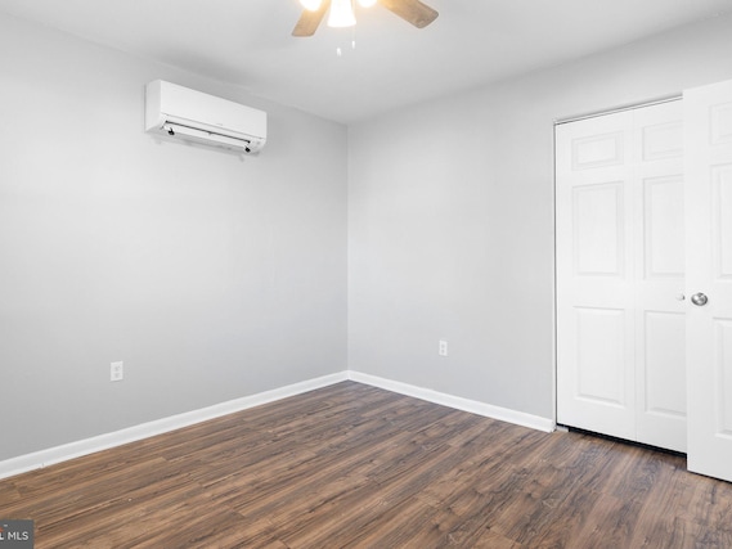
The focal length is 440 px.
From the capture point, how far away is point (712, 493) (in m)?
2.21

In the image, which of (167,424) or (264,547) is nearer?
(264,547)

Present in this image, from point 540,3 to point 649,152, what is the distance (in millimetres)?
1120

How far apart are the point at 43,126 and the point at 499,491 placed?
10.5 ft

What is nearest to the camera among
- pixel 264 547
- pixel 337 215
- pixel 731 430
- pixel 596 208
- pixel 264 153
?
pixel 264 547

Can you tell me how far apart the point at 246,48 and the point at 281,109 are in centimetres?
98

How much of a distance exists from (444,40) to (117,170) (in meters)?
2.19

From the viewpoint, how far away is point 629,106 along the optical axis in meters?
2.74

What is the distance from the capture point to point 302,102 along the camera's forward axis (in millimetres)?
3678

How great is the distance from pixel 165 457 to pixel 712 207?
3366mm

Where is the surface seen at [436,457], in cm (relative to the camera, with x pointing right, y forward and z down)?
(42, 262, 110)

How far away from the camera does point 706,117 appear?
2354 millimetres

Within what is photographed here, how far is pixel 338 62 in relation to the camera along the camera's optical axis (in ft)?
9.66

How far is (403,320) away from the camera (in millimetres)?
3927

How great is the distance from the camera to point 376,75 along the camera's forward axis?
10.4ft

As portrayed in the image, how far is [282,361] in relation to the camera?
12.2 ft

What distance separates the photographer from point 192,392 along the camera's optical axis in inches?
123

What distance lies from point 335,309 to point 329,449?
1688mm

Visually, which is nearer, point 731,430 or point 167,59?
point 731,430

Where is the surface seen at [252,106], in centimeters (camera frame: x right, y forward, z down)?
(-91, 348, -136)

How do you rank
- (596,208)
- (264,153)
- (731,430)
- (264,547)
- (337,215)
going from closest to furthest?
(264,547) < (731,430) < (596,208) < (264,153) < (337,215)

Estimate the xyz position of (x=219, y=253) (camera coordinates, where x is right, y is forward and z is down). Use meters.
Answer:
(-1.11, 3.27, -0.16)

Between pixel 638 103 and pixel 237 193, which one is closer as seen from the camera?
pixel 638 103
